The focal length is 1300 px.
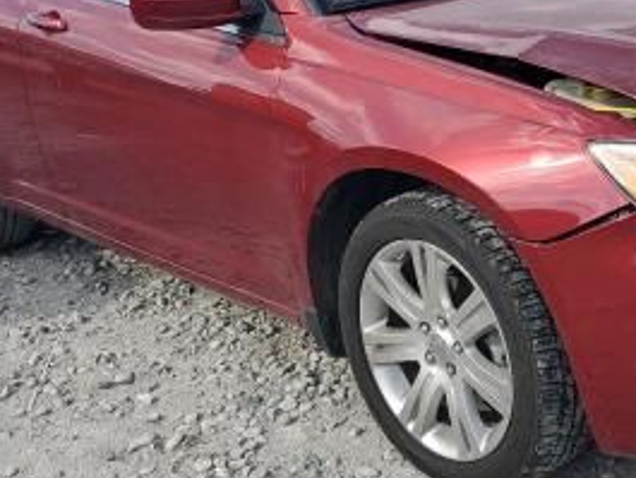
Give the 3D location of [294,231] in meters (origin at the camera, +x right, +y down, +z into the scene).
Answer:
(-0.06, -0.02, 3.37)

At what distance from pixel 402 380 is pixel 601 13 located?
101 centimetres

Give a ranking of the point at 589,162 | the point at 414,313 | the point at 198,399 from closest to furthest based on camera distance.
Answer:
the point at 589,162 < the point at 414,313 < the point at 198,399

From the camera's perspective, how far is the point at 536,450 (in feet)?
9.33

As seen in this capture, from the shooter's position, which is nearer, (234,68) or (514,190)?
(514,190)

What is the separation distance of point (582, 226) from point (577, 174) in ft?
0.35

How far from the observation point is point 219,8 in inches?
130

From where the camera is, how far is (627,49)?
273 cm

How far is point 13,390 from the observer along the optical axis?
4133 mm

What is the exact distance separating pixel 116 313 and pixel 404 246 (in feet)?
6.08

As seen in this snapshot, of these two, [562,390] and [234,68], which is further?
[234,68]

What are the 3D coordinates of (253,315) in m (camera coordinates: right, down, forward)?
(-0.21, 0.25, 4.40)

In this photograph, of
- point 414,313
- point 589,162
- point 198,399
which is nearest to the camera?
point 589,162

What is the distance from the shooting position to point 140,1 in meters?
3.30

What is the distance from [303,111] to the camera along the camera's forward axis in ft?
10.6

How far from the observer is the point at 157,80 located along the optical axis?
12.2 feet

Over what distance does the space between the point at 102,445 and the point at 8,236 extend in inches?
68.5

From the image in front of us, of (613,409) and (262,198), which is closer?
(613,409)

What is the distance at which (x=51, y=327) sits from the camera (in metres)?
4.59

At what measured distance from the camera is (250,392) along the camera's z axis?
3.84m

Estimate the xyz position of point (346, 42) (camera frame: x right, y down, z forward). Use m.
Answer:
(0.07, -0.48, 3.17)

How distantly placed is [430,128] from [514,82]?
22cm

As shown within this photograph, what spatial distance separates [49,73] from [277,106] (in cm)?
123
